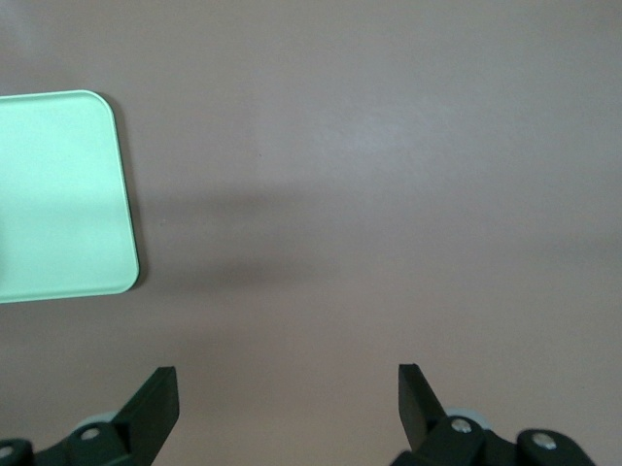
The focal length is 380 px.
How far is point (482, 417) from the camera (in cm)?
55.0
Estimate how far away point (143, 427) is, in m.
0.119
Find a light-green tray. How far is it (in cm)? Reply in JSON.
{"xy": [68, 247], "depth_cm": 50.5}
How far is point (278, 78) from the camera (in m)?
0.472
